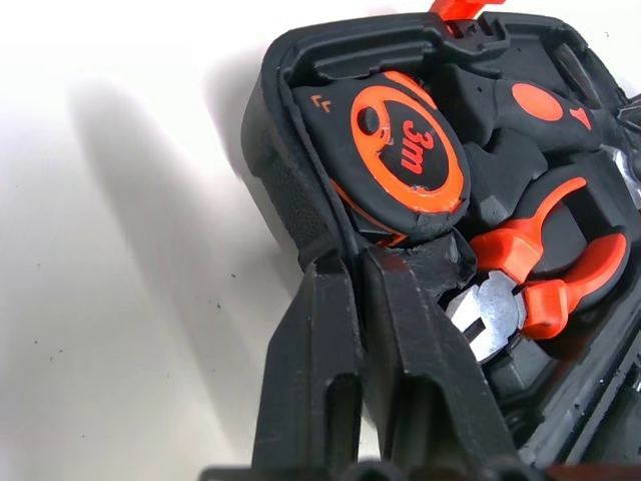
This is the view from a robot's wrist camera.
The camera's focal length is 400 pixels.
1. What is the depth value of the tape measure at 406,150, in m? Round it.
0.12 m.
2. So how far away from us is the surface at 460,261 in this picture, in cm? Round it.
12 cm.
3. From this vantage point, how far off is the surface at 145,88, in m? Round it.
0.12 m.
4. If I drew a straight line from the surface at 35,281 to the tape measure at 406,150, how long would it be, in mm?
103 mm.
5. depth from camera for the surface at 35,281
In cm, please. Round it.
9 cm.
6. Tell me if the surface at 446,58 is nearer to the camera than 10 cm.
No.
